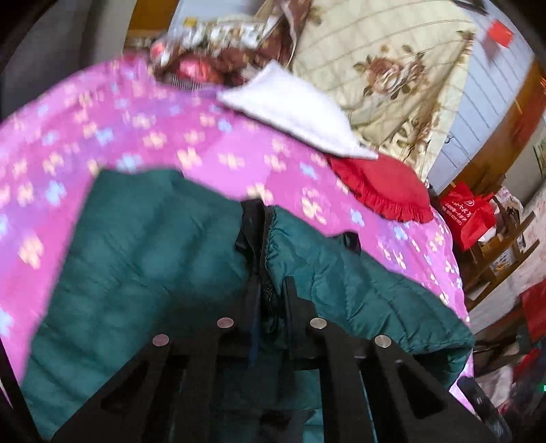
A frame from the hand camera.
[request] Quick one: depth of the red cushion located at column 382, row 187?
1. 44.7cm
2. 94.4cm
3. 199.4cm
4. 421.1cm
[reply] 1
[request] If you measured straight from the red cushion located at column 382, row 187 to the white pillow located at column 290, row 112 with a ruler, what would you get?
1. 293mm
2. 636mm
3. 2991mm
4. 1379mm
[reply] 1
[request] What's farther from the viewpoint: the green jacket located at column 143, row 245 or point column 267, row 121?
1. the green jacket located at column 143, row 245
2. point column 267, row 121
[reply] 2
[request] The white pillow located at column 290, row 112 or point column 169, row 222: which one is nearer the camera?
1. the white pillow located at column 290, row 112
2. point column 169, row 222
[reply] 2
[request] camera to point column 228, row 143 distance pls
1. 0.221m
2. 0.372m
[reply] 2
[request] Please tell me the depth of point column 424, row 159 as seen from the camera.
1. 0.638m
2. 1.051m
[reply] 1
